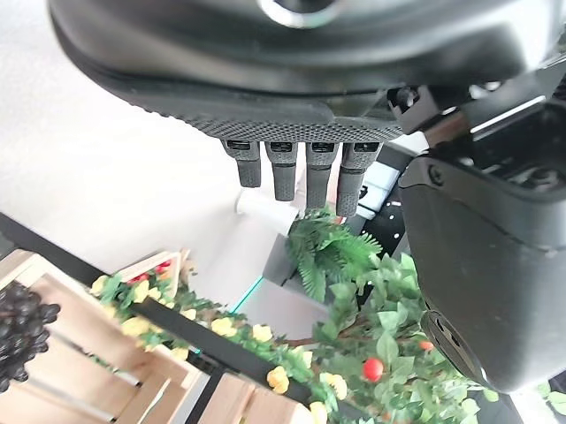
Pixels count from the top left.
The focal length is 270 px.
Input: what is distance of the spot at pixel <547, 335> to the camera
Answer in a sentence.
Output: The depth is 0.069 m.
Input: Is the spot at pixel <48, 179> at a shallower depth than the spot at pixel <143, 291>? Return a boolean.
Output: False
Input: What is the direct line distance between the spot at pixel <118, 292> and the spot at pixel <464, 162>? Answer in a sentence.
Output: That's roughly 0.485 m.
Input: i need the depth for the spot at pixel <20, 26>
Tell me briefly.
Output: 0.528 m, roughly.
Input: From the spot at pixel <20, 26>, how far is the spot at pixel <143, 291>? Tell me briefly.
Output: ~0.612 m
